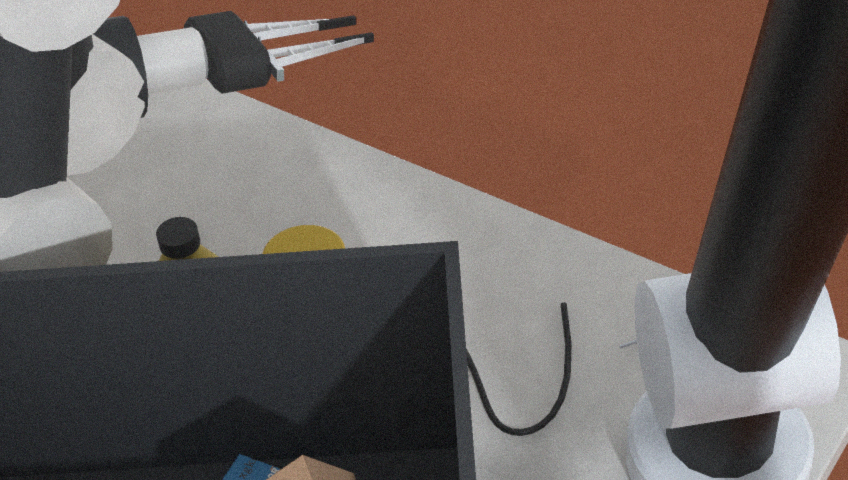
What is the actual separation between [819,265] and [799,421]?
0.273 m

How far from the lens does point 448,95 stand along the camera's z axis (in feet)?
9.459

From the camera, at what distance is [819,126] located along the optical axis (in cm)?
72.6

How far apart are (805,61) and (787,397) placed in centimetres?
35.0

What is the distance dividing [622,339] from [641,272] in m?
0.078

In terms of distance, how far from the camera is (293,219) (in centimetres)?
132.7

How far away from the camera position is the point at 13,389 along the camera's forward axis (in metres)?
1.064

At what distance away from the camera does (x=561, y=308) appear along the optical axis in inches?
48.29

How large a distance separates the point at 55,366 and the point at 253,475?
162 mm

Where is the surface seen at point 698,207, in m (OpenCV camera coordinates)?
(0.491, -0.058, 2.622)

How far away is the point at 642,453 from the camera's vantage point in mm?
1080

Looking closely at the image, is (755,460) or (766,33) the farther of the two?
(755,460)

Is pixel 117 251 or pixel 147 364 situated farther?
pixel 117 251

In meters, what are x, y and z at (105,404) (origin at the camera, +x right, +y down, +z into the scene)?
(-0.235, 0.121, 1.080)

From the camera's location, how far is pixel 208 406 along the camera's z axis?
42.76 inches

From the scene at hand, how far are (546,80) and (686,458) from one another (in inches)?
74.59

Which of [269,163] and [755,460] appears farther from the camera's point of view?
[269,163]

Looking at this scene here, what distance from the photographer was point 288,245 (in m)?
1.123

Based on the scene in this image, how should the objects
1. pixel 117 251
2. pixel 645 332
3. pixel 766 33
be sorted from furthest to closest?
1. pixel 117 251
2. pixel 645 332
3. pixel 766 33

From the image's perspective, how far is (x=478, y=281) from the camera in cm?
126.0

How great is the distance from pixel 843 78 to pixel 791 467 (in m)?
0.449

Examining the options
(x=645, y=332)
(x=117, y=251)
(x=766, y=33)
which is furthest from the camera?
(x=117, y=251)

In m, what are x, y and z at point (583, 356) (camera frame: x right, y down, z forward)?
(0.130, 0.095, 1.194)
